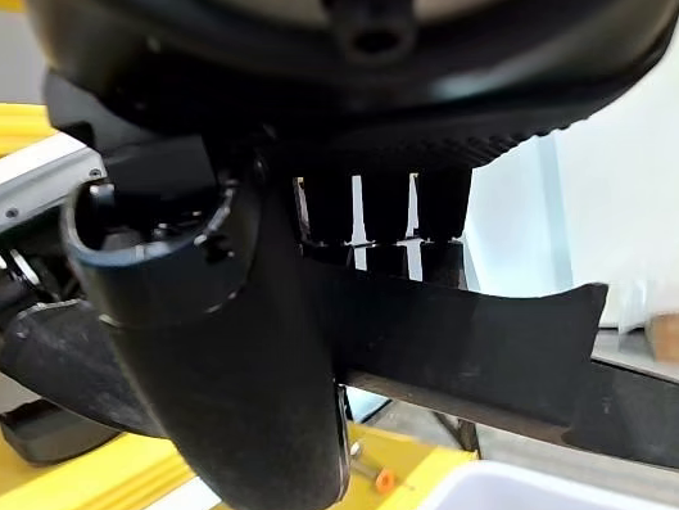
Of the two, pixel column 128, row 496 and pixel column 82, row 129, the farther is pixel column 128, row 496.
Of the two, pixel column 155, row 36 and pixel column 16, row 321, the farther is pixel column 16, row 321.
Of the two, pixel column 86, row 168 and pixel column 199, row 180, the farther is pixel column 86, row 168.
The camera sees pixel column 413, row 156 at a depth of 0.08 meters.
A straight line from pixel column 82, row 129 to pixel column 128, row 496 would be 0.49 meters long.
